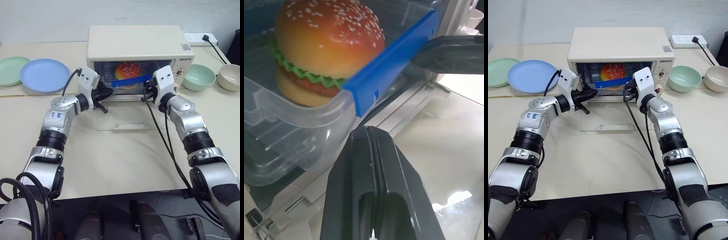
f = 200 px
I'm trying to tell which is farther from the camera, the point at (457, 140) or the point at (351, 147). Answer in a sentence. Between the point at (351, 147) and the point at (457, 140), the one that lies farther from the camera is the point at (457, 140).
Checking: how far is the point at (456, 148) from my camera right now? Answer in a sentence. The estimated depth of the point at (456, 148) from the camera is 23 centimeters.
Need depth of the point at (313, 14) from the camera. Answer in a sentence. From the viewpoint of this photo, the point at (313, 14) is 15 centimeters away.
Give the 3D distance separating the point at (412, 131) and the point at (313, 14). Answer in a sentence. Between the point at (412, 131) and the point at (313, 14), the distance is 16 centimeters.
